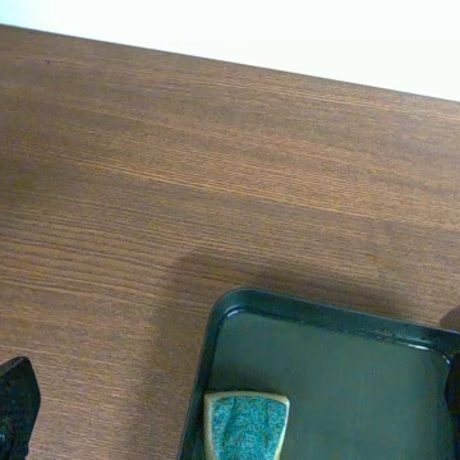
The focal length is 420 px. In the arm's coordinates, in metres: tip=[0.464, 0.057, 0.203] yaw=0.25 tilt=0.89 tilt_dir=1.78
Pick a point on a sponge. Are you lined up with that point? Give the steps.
Sponge: pixel (245, 414)
Spot straight below the gripper: (224, 406)
Offset right in the picture ≈ 0.014 m
Offset up in the picture ≈ -0.005 m
Picture right, in the arm's axes = (cos(yaw), sin(yaw)) = (cos(0.25), sin(0.25)) = (0.969, 0.247)
Picture up, in the arm's axes = (-sin(yaw), cos(yaw)) = (-0.247, 0.969)
Move = offset right × picture right + offset up × picture up = 0.014 × (0.969, 0.247) + (-0.005) × (-0.247, 0.969) = (0.015, -0.001) m
Goal = tip + move = (0.464, 0.057) + (0.015, -0.001) = (0.479, 0.056) m
Length of the move = √(0.015² + (-0.001)²) = 0.015 m
Lined up (within 0.02 m)? 0.015 < 0.02, so yes
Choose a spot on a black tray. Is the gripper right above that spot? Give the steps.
Black tray: pixel (355, 364)
Spot straight below the gripper: (224, 406)
Offset right in the picture ≈ 0.095 m
Offset up in the picture ≈ 0.030 m
Picture right, in the arm's axes = (cos(yaw), sin(yaw)) = (cos(0.25), sin(0.25)) = (0.969, 0.247)
Picture up, in the arm's axes = (-sin(yaw), cos(yaw)) = (-0.247, 0.969)
Move = offset right × picture right + offset up × picture up = 0.095 × (0.969, 0.247) + 0.030 × (-0.247, 0.969) = (0.085, 0.053) m
Goal = tip + move = (0.464, 0.057) + (0.085, 0.053) = (0.549, 0.110) m
Length of the move = √(0.085² + 0.053²) = 0.100 m
Lined up (within 0.02 m)? 0.100 ≥ 0.02, so no
